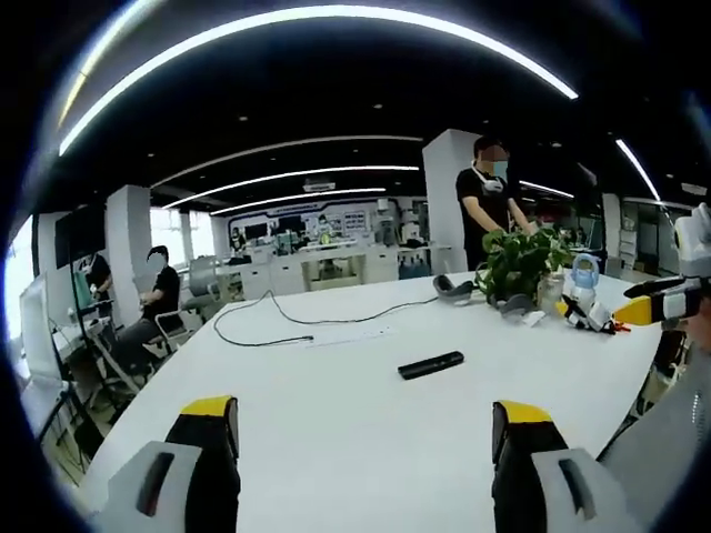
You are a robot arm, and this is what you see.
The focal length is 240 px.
Q: Which of the spot at pixel column 392, row 350 or the spot at pixel column 214, row 201 is the shorter distance from the camera?
A: the spot at pixel column 392, row 350
Q: Is the separation between the spot at pixel column 418, row 247 and the camera under 1 meter?
A: nope
Q: i need the depth for the spot at pixel column 202, row 313
A: 2.13 meters
Q: The spot at pixel column 366, row 248 — depth?
A: 2.75 meters
